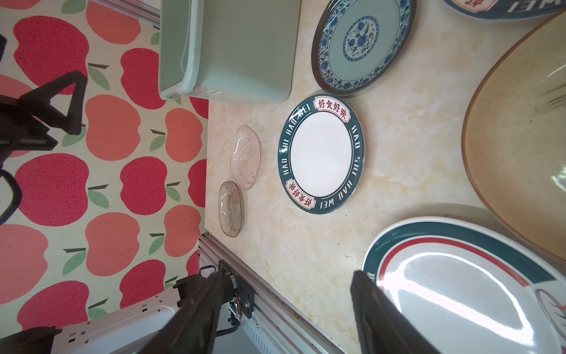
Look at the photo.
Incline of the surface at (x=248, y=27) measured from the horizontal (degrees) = 81
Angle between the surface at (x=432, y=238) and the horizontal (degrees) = 29
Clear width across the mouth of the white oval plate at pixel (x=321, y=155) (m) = 0.16
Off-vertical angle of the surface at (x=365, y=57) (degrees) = 89
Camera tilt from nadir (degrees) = 50
